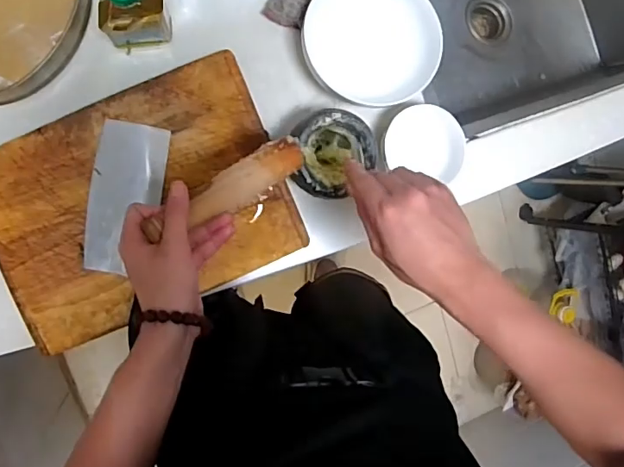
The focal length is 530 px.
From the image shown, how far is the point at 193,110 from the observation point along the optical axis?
632 mm

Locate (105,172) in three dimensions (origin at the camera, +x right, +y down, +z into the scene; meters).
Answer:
(-0.253, -0.070, 0.614)

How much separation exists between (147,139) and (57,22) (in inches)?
8.48

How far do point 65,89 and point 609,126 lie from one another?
82.9 cm

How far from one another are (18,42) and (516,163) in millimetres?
735

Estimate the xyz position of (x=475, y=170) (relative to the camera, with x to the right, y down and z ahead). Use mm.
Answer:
(235, -88, 739)

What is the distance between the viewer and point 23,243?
2.011 feet

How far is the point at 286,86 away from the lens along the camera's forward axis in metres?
0.667

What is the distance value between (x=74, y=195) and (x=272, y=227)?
0.839 feet

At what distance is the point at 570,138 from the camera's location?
75.5 centimetres

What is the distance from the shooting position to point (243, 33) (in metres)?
0.651

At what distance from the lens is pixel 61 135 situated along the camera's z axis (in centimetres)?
60.2

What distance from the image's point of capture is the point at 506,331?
1.356ft

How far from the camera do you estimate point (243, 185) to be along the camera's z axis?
489 millimetres

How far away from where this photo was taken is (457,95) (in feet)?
3.178

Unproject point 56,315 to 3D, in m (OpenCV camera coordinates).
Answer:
(-0.330, 0.115, 0.629)
